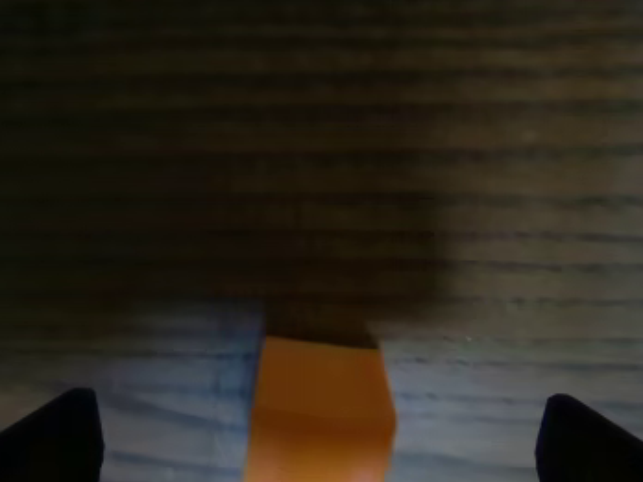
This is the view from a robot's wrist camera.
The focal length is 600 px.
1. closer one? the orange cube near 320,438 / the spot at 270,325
the orange cube near 320,438
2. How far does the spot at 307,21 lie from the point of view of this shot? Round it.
11 cm
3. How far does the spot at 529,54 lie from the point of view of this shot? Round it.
11 cm
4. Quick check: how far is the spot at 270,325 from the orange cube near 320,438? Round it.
3 cm
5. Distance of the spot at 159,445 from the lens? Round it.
14 cm
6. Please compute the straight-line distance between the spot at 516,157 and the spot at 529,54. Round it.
2 cm
